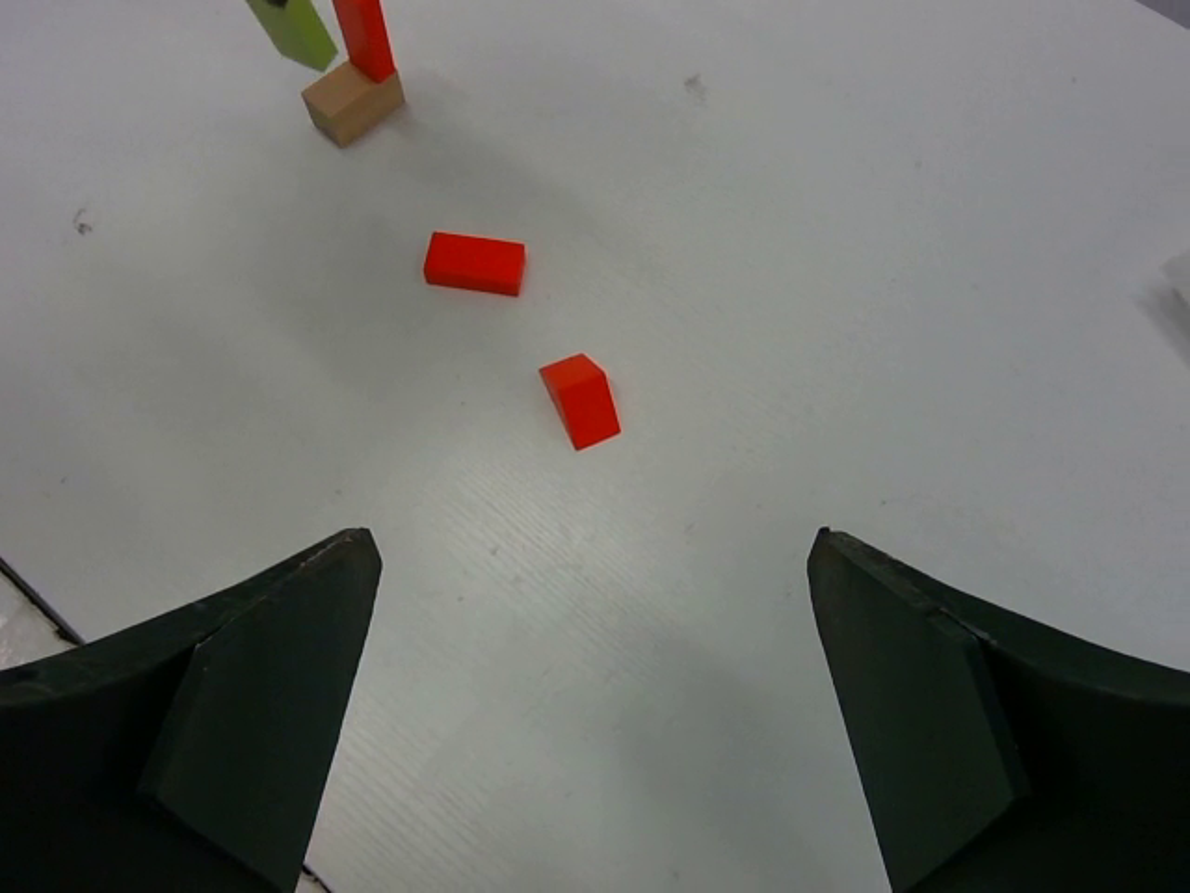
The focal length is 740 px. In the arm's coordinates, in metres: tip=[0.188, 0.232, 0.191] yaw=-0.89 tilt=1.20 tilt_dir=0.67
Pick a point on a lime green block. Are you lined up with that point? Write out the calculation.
Lime green block: pixel (287, 36)
Going straight down, the gripper lands at: (578, 636)
Offset right in the image ≈ -0.122 m
Offset up in the image ≈ 0.228 m
Image right, in the arm's axes = (cos(yaw), sin(yaw)) = (cos(-0.89), sin(-0.89)) = (0.629, -0.777)
Image up, in the arm's axes = (-sin(yaw), cos(yaw)) = (0.777, 0.629)
Move = offset right × image right + offset up × image up = -0.122 × (0.629, -0.777) + 0.228 × (0.777, 0.629) = (0.100, 0.238) m
New position = tip + move = (0.188, 0.232) + (0.100, 0.238) = (0.288, 0.470) m
Length of the move = √(0.100² + 0.238²) = 0.258 m
Lined up (within 0.02 m)? 0.258 ≥ 0.02, so no
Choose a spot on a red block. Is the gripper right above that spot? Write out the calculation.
Red block: pixel (581, 391)
Going straight down, the gripper lands at: (578, 636)
Offset right in the image ≈ 0.000 m
Offset up in the image ≈ 0.112 m
Image right, in the arm's axes = (cos(yaw), sin(yaw)) = (cos(-0.89), sin(-0.89)) = (0.629, -0.777)
Image up, in the arm's axes = (-sin(yaw), cos(yaw)) = (0.777, 0.629)
Move = offset right × image right + offset up × image up = 0.000 × (0.629, -0.777) + 0.112 × (0.777, 0.629) = (0.087, 0.070) m
New position = tip + move = (0.188, 0.232) + (0.087, 0.070) = (0.275, 0.302) m
Length of the move = √(0.087² + 0.070²) = 0.112 m
Lined up (within 0.02 m)? 0.112 ≥ 0.02, so no
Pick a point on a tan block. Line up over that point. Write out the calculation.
Tan block: pixel (348, 103)
Going straight down, the gripper lands at: (578, 636)
Offset right in the image ≈ -0.128 m
Offset up in the image ≈ 0.279 m
Image right, in the arm's axes = (cos(yaw), sin(yaw)) = (cos(-0.89), sin(-0.89)) = (0.629, -0.777)
Image up, in the arm's axes = (-sin(yaw), cos(yaw)) = (0.777, 0.629)
Move = offset right × image right + offset up × image up = -0.128 × (0.629, -0.777) + 0.279 × (0.777, 0.629) = (0.136, 0.275) m
New position = tip + move = (0.188, 0.232) + (0.136, 0.275) = (0.324, 0.507) m
Length of the move = √(0.136² + 0.275²) = 0.307 m
Lined up before moving (within 0.02 m)? 0.307 ≥ 0.02, so no
